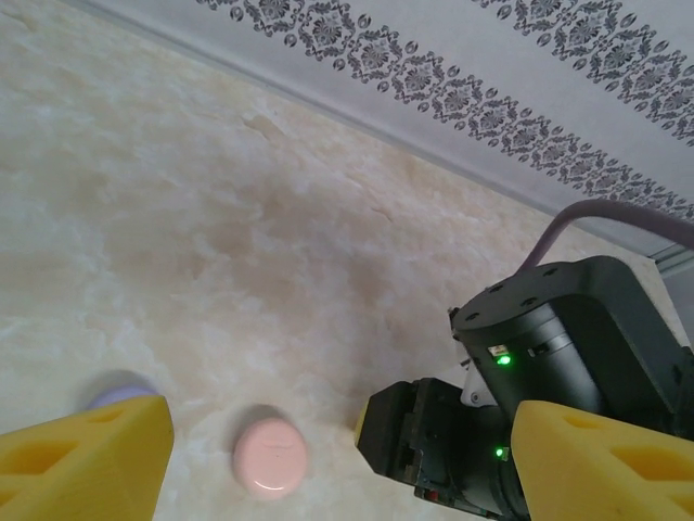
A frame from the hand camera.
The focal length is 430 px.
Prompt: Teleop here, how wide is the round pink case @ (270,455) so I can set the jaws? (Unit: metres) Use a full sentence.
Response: The span of the round pink case @ (270,455) from edge to edge is 0.05 m.

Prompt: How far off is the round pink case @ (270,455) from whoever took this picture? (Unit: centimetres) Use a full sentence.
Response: The round pink case @ (270,455) has a depth from the camera of 27 cm.

